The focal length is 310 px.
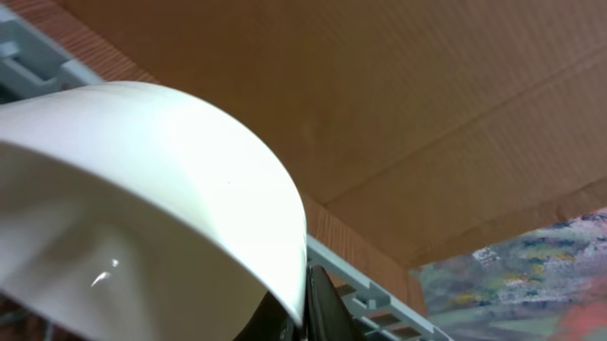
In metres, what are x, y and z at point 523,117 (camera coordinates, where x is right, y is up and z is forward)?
(0.231, 0.053, 0.317)

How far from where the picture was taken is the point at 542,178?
0.363 metres

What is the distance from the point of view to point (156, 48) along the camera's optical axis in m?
0.326

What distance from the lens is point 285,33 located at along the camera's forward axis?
11.67 inches

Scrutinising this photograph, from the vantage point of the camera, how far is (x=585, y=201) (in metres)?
0.377

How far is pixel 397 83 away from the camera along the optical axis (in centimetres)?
31.2

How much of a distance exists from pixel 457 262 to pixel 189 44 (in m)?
0.493

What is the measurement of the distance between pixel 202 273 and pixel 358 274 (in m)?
0.151

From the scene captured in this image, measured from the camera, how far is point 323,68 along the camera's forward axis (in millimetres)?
313

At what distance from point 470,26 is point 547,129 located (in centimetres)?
14.9

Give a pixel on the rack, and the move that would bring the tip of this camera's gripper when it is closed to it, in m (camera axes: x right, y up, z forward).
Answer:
(373,293), offset (0.061, -0.070, 0.163)

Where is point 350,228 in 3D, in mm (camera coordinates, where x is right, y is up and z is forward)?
(75, -91, 466)

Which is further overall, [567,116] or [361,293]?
[567,116]

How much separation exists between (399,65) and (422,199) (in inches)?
7.51

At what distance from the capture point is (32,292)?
0.367 feet

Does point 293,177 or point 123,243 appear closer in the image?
point 123,243

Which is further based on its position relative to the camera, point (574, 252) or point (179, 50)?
point (574, 252)

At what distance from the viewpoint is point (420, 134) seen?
0.346 m
